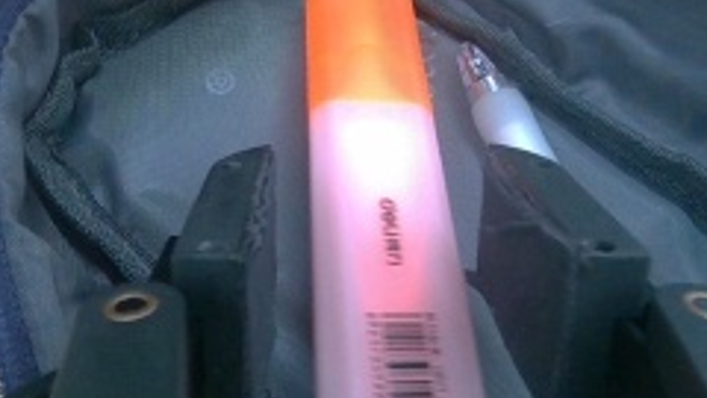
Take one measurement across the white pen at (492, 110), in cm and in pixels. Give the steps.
True size ≈ 1.0 cm
Edges: (476, 119), (521, 97)
Apparent size = √((521 − 476)² + (119 − 97)²) = 50 px
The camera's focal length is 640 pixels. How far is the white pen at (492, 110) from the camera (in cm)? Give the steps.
Depth = focal length × true size ÷ apparent size = 640 × 1.0 ÷ 50 = 12.8 cm
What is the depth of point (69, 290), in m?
0.10
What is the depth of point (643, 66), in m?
0.14
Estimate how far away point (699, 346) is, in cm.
6.1
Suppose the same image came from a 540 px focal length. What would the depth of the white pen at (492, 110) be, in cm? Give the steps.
Depth = focal length × true size ÷ apparent size = 540 × 1.0 ÷ 50 = 10.8 cm
